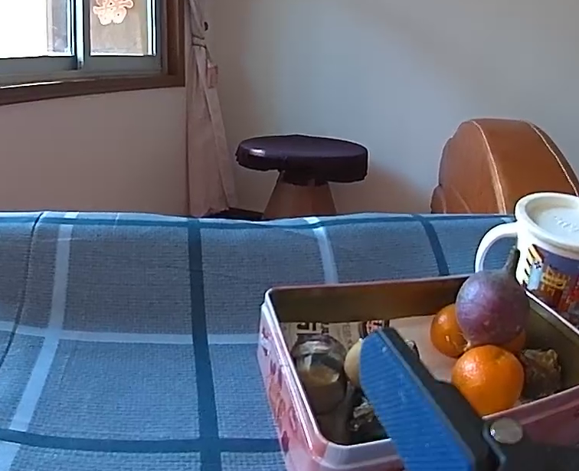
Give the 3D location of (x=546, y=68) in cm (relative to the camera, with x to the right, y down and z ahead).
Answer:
(139.1, -79.2, 206.4)

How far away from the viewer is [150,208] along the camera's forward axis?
2154 millimetres

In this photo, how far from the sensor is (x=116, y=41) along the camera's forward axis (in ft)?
6.186

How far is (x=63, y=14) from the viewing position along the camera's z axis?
1524mm

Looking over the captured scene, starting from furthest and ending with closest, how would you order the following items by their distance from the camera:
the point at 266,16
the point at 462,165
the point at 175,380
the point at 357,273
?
the point at 266,16 > the point at 462,165 > the point at 357,273 > the point at 175,380

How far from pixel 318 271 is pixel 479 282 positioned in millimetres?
134

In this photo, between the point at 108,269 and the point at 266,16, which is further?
the point at 266,16

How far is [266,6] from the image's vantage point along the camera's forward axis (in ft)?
7.659

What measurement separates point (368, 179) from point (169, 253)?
2.248 m

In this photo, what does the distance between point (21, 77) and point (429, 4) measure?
1.944m

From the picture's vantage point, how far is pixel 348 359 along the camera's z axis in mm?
250

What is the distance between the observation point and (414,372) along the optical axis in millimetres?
99

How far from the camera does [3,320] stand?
290 millimetres

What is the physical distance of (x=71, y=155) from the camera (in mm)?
1582

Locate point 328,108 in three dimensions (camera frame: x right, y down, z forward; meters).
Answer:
(0.224, -0.668, 2.451)

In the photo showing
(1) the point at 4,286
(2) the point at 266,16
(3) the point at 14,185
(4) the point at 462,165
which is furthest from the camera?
(2) the point at 266,16

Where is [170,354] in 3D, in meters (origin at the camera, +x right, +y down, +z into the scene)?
(-0.078, 0.082, 0.304)

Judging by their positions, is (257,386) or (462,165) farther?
(462,165)

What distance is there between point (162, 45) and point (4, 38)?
94.5 cm

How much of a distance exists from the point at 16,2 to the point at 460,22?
2.042 meters

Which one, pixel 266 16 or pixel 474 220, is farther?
pixel 266 16

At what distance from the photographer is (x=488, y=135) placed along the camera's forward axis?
1.313 m

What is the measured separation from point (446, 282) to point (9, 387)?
1.019 feet
